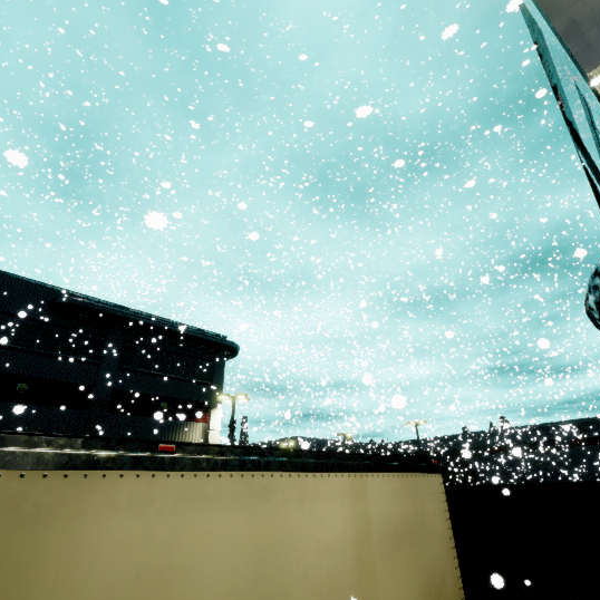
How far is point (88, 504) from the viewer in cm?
242

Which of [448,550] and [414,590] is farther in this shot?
[448,550]

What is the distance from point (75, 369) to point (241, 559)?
22.6 meters

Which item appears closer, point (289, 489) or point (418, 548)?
point (289, 489)

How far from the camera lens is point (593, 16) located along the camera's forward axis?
21.7 ft

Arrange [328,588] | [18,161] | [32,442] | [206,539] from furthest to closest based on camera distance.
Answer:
1. [328,588]
2. [18,161]
3. [206,539]
4. [32,442]

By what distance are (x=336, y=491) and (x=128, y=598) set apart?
7.46 ft

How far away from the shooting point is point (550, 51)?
1065 centimetres

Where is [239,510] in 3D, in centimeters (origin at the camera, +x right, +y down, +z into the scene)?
(-54, 186, 315)

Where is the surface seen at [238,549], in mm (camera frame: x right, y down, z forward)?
(-526, 2120, 3017)

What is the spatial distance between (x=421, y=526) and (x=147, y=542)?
12.7 ft

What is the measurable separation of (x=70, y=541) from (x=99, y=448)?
56 centimetres

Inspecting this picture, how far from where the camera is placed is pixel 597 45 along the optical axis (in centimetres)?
641

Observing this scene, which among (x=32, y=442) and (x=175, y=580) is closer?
(x=32, y=442)

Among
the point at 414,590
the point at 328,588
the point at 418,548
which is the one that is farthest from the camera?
the point at 418,548

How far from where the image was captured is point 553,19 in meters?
7.20

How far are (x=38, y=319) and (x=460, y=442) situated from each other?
6116 centimetres

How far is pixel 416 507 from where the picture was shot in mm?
4972

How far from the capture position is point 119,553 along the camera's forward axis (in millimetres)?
2440

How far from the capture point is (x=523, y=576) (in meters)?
8.26

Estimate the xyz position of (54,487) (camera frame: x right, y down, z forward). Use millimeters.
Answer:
(-1600, 1226, 2323)

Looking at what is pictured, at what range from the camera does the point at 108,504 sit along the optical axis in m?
2.50

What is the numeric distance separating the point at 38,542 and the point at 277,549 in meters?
1.94
